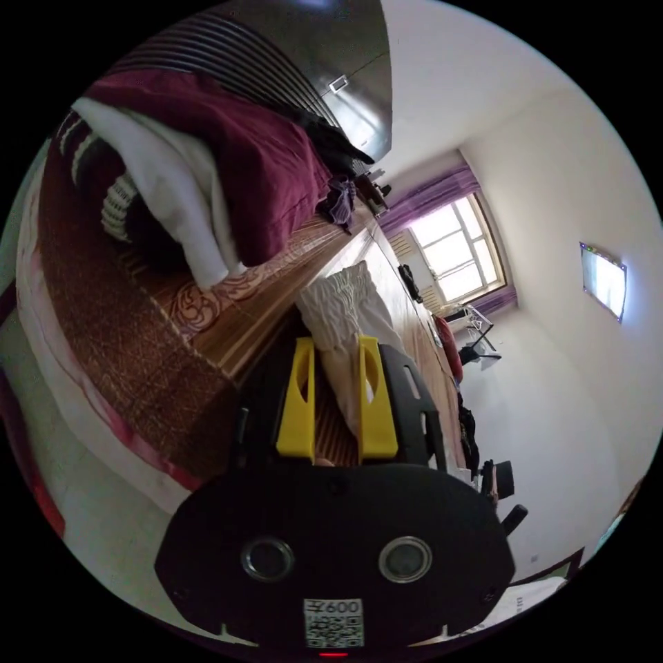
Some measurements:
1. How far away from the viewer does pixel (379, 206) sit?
Relative to the camera, pixel (379, 206) sits at a depth of 2.86 metres.
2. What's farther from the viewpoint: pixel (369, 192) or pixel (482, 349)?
Comparing how far pixel (369, 192) and pixel (482, 349) are from the camera, the farther is pixel (482, 349).
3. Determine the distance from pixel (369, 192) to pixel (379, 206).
distance from pixel (369, 192) to pixel (379, 206) is roughly 0.30 metres
